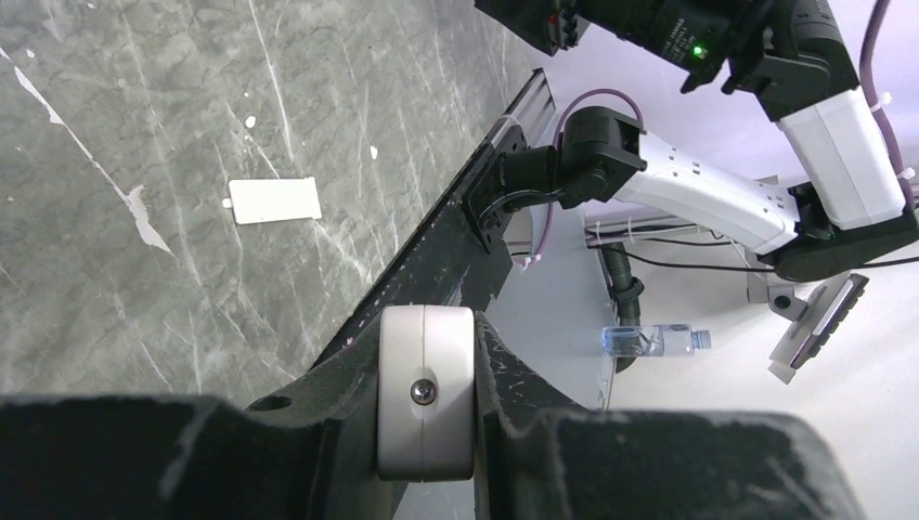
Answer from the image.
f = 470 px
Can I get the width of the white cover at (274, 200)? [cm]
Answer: 2.5 centimetres
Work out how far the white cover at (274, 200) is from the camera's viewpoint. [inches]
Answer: 10.6 inches
